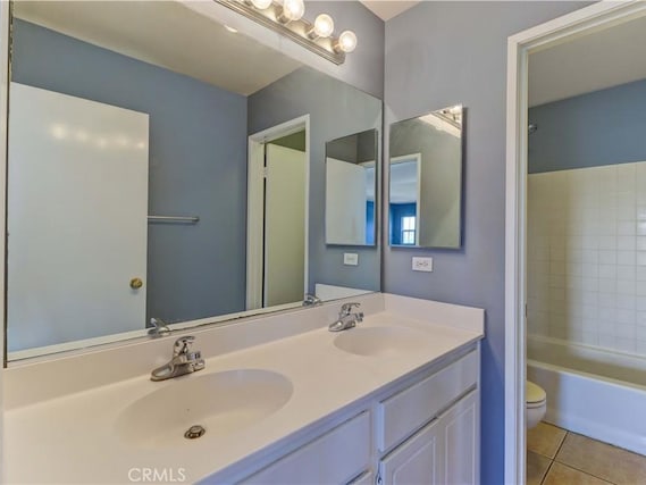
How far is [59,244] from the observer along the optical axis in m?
0.95

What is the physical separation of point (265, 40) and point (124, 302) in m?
1.11

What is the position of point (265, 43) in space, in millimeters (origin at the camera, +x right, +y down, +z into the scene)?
(-231, -805, 1301)

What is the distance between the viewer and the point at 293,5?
1245 millimetres

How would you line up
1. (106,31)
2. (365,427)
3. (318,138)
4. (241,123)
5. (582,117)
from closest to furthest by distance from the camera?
(365,427), (106,31), (241,123), (318,138), (582,117)

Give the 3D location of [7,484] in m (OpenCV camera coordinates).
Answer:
(-0.52, 0.40, 0.55)

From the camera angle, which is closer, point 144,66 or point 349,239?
point 144,66

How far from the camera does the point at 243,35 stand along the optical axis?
4.08 feet

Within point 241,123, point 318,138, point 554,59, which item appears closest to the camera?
point 241,123

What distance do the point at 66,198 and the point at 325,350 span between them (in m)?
0.95

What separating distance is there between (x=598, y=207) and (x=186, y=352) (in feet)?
9.61

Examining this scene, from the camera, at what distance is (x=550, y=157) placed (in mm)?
2582

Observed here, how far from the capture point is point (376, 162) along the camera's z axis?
70.7 inches

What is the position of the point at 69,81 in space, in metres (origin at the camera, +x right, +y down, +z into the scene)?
(-0.74, -0.47, 0.96)

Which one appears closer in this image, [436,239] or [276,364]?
[276,364]

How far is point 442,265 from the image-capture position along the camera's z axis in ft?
5.04

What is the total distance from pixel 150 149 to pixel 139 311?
55cm

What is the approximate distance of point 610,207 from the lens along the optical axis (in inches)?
89.9

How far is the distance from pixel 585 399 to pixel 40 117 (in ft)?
9.55

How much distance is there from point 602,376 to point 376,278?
1816mm

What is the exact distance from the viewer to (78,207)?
0.99 meters

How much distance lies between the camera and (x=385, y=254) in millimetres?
1791
